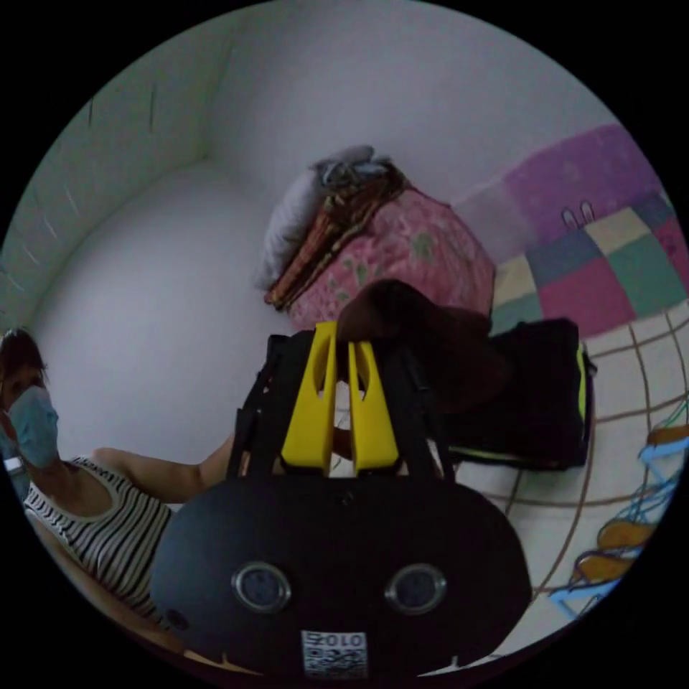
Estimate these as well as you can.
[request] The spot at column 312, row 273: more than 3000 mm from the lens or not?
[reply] no
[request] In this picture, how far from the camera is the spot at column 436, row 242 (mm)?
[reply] The spot at column 436, row 242 sits about 1041 mm away.
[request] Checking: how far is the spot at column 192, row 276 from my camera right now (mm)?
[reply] Maybe 1624 mm.
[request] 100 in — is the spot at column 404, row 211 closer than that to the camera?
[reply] yes
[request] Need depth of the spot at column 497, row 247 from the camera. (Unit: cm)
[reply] 123.2 cm, roughly.
